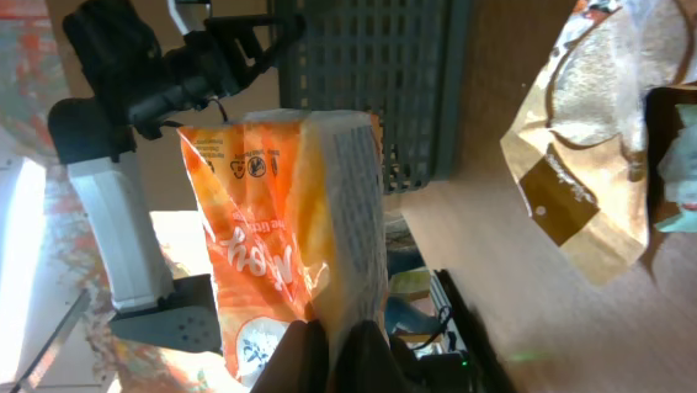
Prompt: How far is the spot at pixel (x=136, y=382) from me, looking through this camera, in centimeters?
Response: 317 centimeters.

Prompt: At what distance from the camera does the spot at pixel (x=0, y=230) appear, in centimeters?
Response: 248 centimeters.

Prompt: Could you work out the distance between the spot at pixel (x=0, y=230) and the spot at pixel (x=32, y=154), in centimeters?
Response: 57 centimeters.

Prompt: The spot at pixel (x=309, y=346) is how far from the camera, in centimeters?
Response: 8 centimeters.

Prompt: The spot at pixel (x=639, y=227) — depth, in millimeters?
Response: 288 millimeters.

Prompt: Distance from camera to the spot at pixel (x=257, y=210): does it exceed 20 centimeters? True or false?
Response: False.

